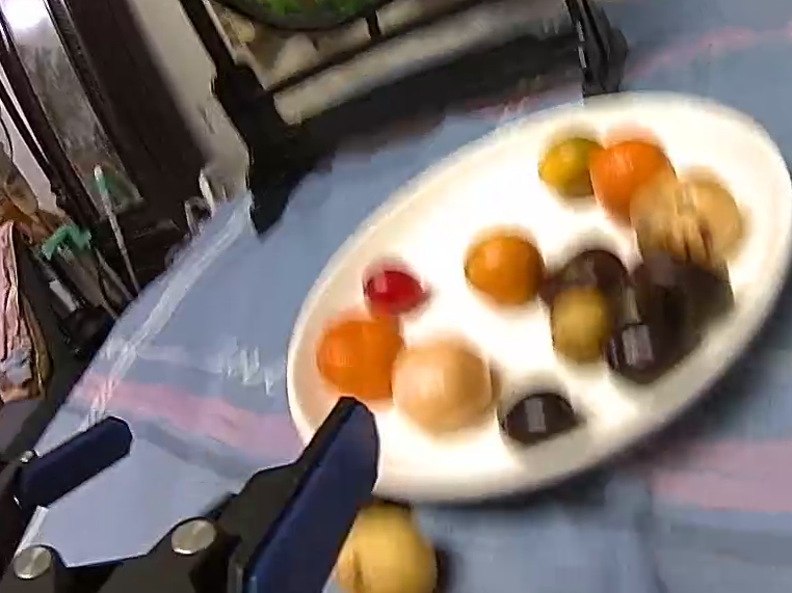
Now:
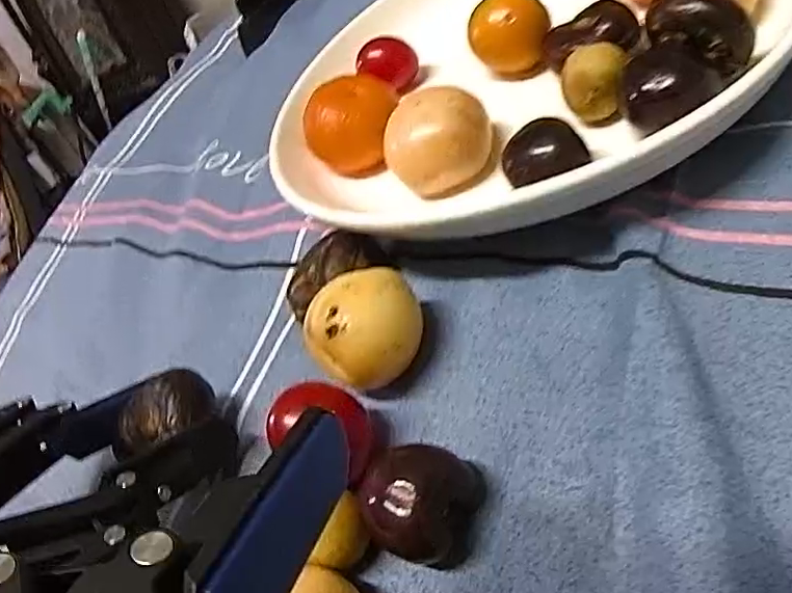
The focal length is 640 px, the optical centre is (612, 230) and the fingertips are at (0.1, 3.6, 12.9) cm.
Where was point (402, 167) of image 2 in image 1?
[411, 409]
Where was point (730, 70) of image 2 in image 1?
[706, 322]
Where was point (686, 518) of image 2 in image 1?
out of view
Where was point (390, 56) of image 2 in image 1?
[394, 288]
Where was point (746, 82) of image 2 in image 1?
[722, 334]
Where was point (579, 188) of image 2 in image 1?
[570, 459]
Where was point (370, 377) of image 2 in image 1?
out of view
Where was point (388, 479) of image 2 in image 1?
out of view
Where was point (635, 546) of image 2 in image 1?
out of view
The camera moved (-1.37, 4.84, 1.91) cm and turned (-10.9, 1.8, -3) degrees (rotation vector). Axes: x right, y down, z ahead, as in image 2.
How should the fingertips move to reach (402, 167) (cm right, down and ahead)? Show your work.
Same point in image 1: (411, 409)
Lens distortion: too large to triangulate
Depth ≈ 22.6 cm
Right of the camera ≈ -7.7 cm
Down from the camera ≈ -2.3 cm
From the fingertips = (right, down, depth) - fingertips = (-7.7, -2.3, 22.6) - (0.1, 3.6, 12.9) = (-7.8, -5.9, 9.7) cm
If I closed now, would that point be between the fingertips? no
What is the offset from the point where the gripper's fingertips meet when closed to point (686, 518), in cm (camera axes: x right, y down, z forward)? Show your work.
Same point in image 1: out of view, so can't triangulate
Depth ≈ 13.3 cm
Right of the camera ≈ 1.7 cm
Down from the camera ≈ 6.5 cm
From the fingertips = (right, down, depth) - fingertips = (1.7, 6.5, 13.3) - (0.1, 3.6, 12.9) = (1.6, 2.9, 0.4) cm
If I closed now, would that point be between the fingertips? no
